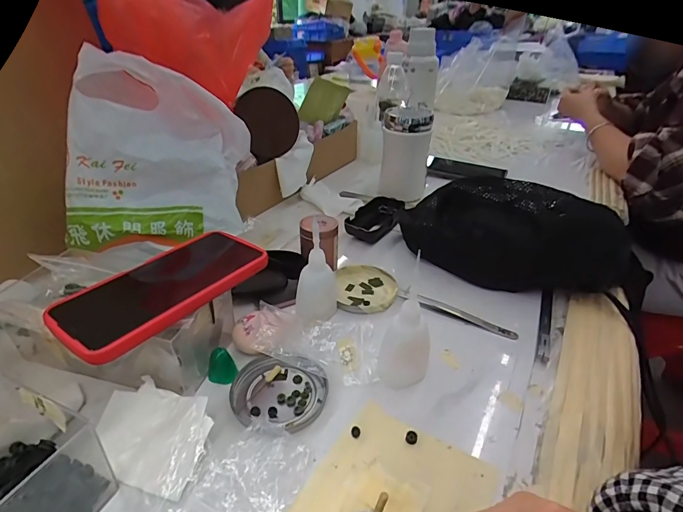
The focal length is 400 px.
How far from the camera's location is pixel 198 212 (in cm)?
48.0

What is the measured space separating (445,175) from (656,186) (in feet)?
1.12

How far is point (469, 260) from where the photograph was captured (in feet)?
1.54

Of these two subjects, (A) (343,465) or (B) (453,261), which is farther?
(B) (453,261)

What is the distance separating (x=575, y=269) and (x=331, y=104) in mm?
486

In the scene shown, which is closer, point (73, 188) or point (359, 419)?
point (359, 419)

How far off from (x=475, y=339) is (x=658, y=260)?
660 millimetres

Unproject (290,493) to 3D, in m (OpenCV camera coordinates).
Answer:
(-0.035, 0.160, 0.271)

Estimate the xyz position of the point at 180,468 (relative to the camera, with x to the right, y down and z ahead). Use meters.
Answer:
(-0.107, 0.141, 0.268)

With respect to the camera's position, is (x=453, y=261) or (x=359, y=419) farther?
(x=453, y=261)

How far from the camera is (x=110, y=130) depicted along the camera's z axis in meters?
0.44

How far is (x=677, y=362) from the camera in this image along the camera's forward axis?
1196 mm

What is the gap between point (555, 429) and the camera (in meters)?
0.31

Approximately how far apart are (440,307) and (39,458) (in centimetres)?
35.9

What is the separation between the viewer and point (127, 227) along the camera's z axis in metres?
0.45

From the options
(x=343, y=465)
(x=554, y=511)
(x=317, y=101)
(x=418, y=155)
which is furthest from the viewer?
(x=317, y=101)

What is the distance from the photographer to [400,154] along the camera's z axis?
0.62 meters

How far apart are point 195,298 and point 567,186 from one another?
82.7 centimetres

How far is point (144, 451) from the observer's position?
0.936ft

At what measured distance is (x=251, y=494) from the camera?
26.5cm

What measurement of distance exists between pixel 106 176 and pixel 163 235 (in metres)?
0.09

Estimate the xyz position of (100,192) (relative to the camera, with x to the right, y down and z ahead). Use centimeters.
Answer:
(-26.7, -7.0, 44.4)

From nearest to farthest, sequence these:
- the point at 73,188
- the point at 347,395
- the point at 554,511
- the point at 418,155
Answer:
the point at 554,511 → the point at 347,395 → the point at 73,188 → the point at 418,155
